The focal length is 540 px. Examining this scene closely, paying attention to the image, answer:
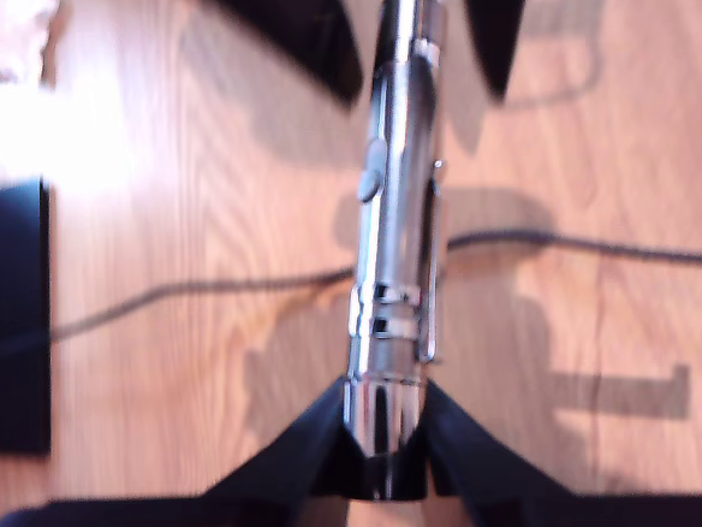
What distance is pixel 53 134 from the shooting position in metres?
0.371

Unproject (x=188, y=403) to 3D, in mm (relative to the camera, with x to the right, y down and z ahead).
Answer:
(-90, 78, 305)

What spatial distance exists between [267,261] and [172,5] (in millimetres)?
170

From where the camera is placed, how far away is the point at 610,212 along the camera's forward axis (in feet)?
0.708

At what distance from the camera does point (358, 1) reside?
27.4 cm

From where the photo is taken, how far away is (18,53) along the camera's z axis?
0.376 meters

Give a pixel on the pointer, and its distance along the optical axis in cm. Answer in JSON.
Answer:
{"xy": [393, 252], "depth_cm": 10.4}

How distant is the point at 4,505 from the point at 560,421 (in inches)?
14.36

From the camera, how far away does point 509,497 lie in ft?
0.247

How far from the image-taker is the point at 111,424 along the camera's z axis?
0.330 metres

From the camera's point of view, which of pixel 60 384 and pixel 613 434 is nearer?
pixel 613 434

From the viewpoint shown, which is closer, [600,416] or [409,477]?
[409,477]

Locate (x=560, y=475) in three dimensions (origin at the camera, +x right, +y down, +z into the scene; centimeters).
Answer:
(8.5, 8.6, 21.7)

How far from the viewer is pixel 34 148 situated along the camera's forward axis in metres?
0.379

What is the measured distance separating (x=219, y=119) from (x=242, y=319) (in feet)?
0.370

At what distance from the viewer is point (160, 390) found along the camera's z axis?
0.315 meters

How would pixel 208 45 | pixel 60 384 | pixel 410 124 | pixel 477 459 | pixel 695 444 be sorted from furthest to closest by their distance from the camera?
pixel 60 384, pixel 208 45, pixel 695 444, pixel 410 124, pixel 477 459

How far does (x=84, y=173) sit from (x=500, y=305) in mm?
275
